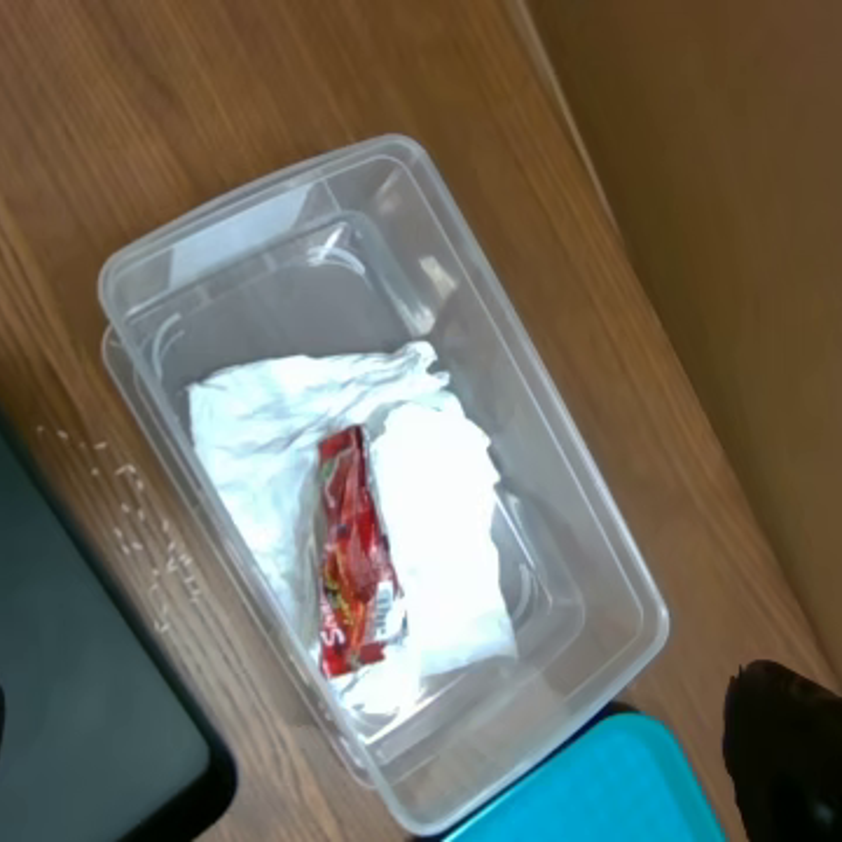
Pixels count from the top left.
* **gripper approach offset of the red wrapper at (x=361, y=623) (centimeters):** 25
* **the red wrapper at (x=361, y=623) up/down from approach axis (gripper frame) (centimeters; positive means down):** 21
